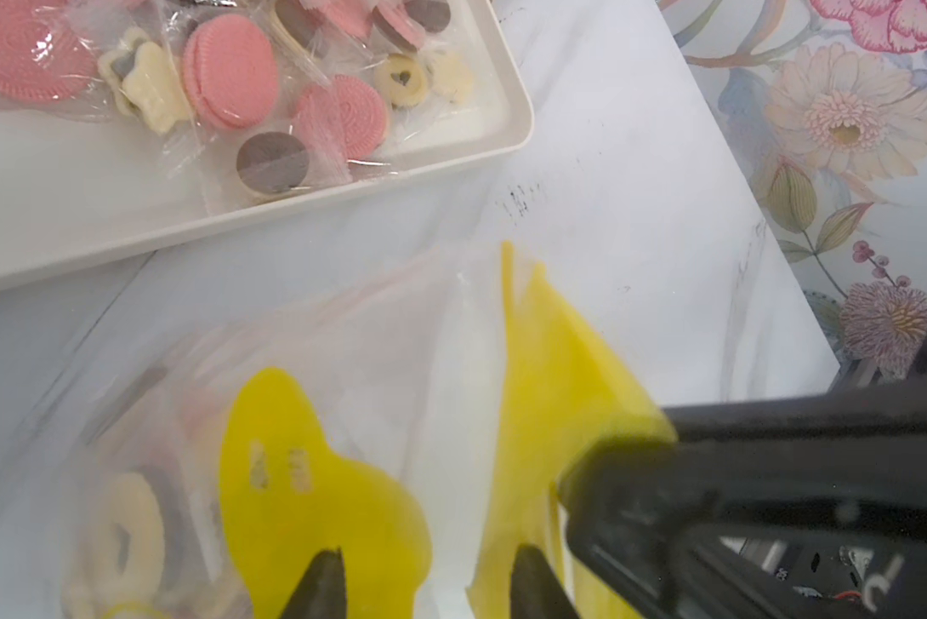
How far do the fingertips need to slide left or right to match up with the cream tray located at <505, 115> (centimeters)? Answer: 4.5 right
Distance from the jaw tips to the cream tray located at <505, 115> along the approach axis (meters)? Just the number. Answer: 0.290
